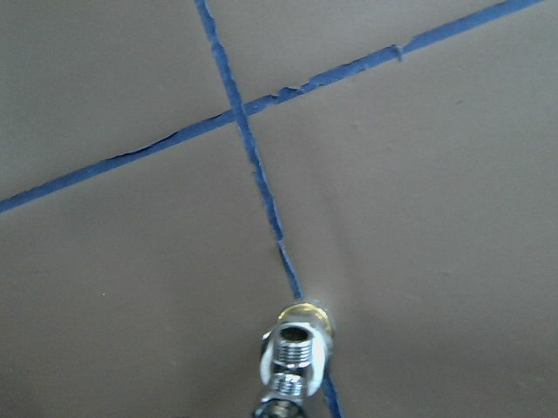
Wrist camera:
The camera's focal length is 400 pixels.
- the point at x=36, y=321 distance from lens: 34.6cm
- range the point at x=36, y=321 to the point at x=312, y=208: 25.7cm
- the point at x=487, y=186 depth (from camera): 28.9cm
- estimated 3D distance, the point at x=91, y=279 to the point at x=67, y=185: 8.1cm
- farther item, the point at x=418, y=151 vs the point at x=67, y=185: the point at x=67, y=185
- camera-to-point at x=312, y=208 distance: 30.8cm
- the point at x=487, y=186 to the point at x=418, y=151 straight line: 5.5cm
